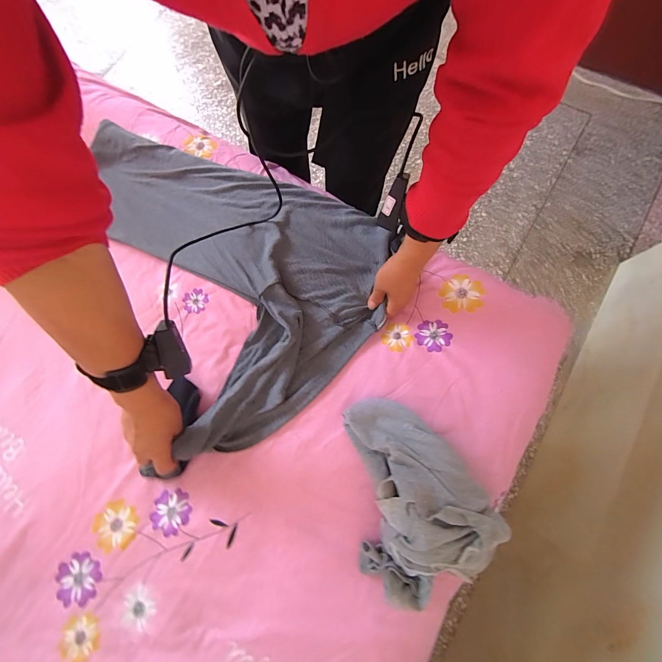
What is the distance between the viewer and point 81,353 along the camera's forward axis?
0.298m

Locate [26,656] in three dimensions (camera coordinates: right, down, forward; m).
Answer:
(-0.421, 0.449, 0.418)

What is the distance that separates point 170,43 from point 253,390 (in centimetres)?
175.6

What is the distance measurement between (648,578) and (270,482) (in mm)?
666

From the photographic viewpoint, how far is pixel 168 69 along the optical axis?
1.359m

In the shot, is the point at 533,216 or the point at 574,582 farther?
the point at 533,216

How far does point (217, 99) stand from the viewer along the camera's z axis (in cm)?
130.8

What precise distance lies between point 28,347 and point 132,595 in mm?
435

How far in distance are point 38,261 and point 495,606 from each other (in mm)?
1064

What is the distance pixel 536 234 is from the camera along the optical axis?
1090 millimetres

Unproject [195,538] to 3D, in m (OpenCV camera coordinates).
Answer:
(-0.201, 0.306, 0.447)

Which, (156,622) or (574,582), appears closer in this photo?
(156,622)

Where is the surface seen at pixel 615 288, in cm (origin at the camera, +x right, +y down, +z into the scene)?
(91.5, -13.6, 97.3)

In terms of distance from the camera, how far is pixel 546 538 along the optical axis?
73.3cm

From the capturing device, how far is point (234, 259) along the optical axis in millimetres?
545

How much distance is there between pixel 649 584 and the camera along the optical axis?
0.510m

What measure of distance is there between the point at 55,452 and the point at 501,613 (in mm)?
978

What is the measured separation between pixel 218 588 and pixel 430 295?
0.549m

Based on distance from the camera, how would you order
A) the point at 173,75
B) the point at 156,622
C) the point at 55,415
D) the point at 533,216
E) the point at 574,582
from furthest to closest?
the point at 173,75 → the point at 533,216 → the point at 574,582 → the point at 55,415 → the point at 156,622

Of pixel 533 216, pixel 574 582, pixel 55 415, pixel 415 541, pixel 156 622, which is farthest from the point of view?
pixel 533 216

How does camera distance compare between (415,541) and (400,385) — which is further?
(400,385)

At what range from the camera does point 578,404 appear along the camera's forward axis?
0.861 m

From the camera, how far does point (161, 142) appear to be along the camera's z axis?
62.5 centimetres
